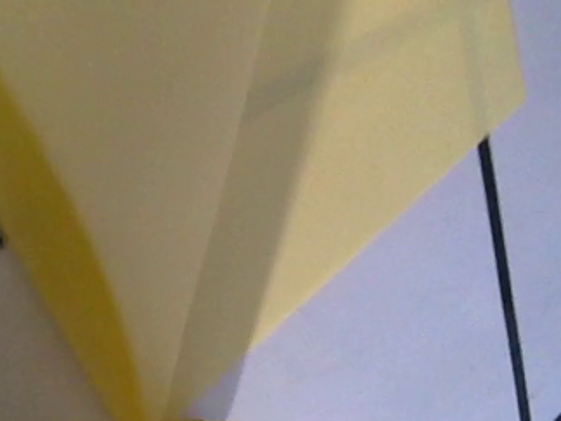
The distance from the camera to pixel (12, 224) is 0.07 m.
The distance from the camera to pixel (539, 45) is 0.14 m.
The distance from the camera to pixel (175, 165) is 0.09 m.
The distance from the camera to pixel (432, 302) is 0.13 m.
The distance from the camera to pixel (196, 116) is 0.09 m.
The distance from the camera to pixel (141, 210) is 0.08 m.
